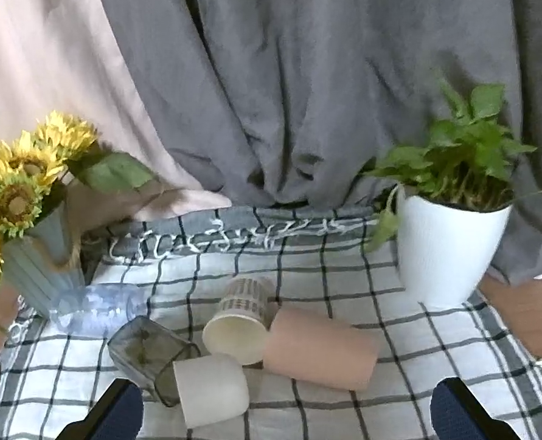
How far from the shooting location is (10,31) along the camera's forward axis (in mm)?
402

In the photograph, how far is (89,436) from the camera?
75 mm

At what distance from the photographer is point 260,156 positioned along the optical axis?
545 mm

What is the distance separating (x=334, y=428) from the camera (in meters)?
0.315

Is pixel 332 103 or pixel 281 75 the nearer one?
pixel 332 103

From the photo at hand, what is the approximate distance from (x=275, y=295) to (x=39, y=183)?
32.7 centimetres

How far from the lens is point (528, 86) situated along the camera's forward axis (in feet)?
1.175

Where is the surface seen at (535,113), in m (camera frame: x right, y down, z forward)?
(0.319, -0.145, 0.365)

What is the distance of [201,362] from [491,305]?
0.365 m

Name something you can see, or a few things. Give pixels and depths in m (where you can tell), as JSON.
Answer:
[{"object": "pink cup", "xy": [323, 349], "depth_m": 0.336}, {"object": "white plant pot", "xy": [451, 249], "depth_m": 0.376}, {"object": "white cup", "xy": [214, 389], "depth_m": 0.308}, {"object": "patterned paper cup", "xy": [241, 322]}, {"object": "dark grey glass", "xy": [150, 352]}, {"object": "clear blue cup", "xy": [101, 313]}]

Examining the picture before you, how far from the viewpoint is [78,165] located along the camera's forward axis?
46.7cm

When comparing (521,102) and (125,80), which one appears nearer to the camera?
(521,102)

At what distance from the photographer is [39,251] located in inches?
16.32

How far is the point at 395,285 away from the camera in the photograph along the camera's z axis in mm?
478

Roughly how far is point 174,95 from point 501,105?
41.4 cm

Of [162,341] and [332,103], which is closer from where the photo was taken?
[162,341]

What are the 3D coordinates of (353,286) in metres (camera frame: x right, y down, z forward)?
(0.110, 0.088, 0.486)

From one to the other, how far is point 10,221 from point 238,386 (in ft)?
0.967
